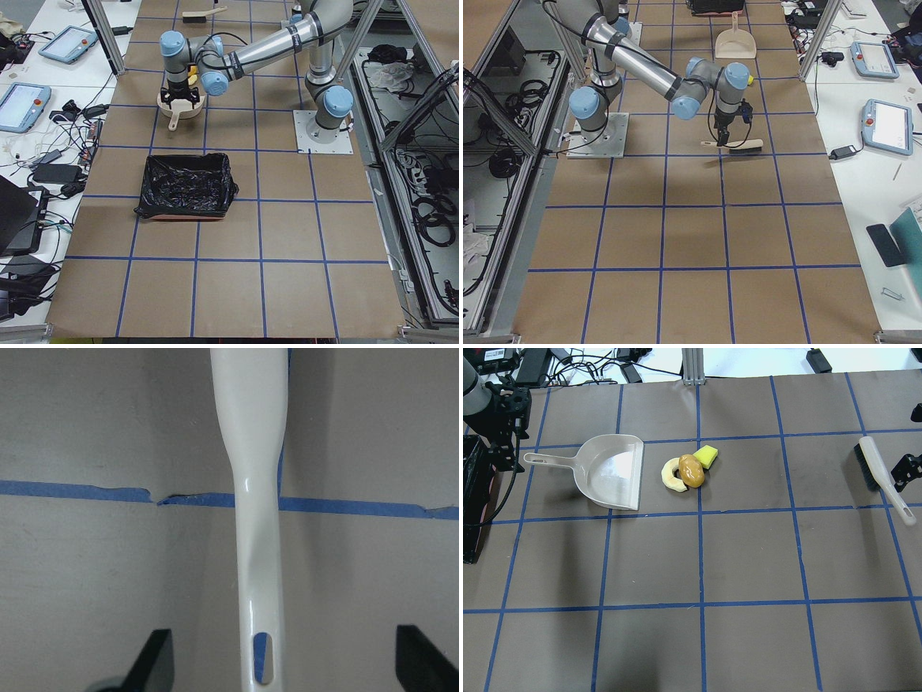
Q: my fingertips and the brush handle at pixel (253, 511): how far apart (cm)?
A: 6cm
